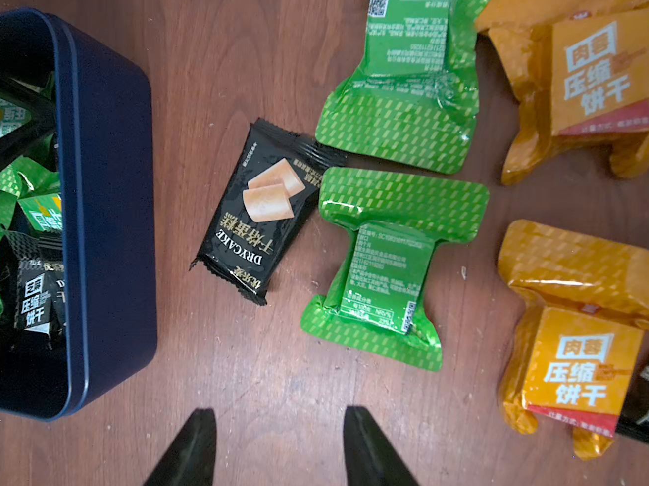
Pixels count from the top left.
The storage box at column 110, row 205 is located 5.3 inches from the end effector's fingertips.
